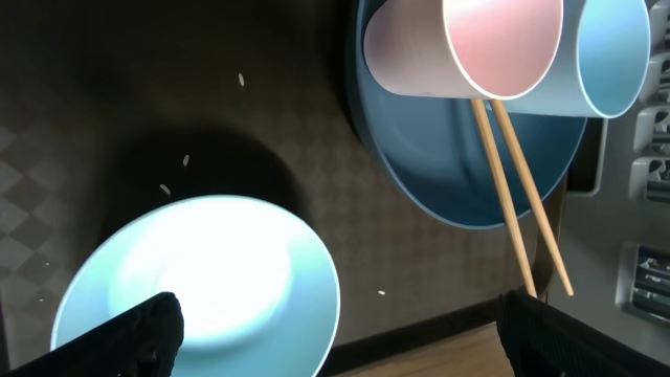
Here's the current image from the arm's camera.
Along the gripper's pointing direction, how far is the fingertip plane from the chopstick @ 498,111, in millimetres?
About 150 millimetres

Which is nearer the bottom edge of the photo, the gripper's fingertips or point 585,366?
Point 585,366

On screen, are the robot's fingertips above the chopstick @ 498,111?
No

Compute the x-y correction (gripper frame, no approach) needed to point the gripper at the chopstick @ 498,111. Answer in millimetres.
Right 105 millimetres and up 21 millimetres

